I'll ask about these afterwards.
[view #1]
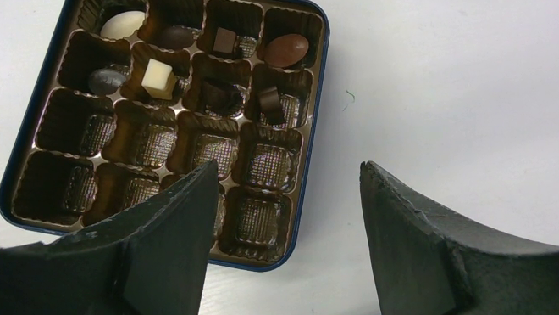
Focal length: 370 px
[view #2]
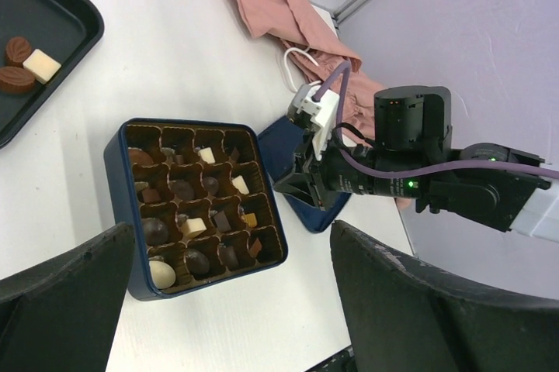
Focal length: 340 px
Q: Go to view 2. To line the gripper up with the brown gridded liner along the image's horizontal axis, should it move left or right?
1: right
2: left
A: 2
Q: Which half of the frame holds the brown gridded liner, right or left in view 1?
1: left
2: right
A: 1
